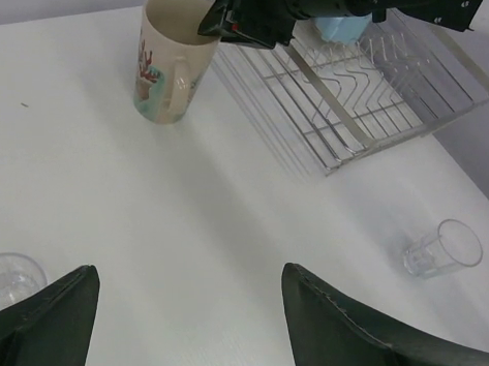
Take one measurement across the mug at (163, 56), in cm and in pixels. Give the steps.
True size: about 8.3 cm
Edges: (138, 53), (210, 62)
Size in pixels = sqrt((210 - 138)^2 + (62 - 53)^2) = 73 px
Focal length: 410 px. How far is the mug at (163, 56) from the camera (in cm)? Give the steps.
Depth = focal length * true size / size in pixels = 410 * 8.3 / 73 = 46.6 cm
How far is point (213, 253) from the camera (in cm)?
47.3
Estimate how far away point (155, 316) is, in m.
0.423
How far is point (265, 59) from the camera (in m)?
0.658
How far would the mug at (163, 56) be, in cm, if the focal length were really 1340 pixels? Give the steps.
Depth = focal length * true size / size in pixels = 1340 * 8.3 / 73 = 152.4 cm
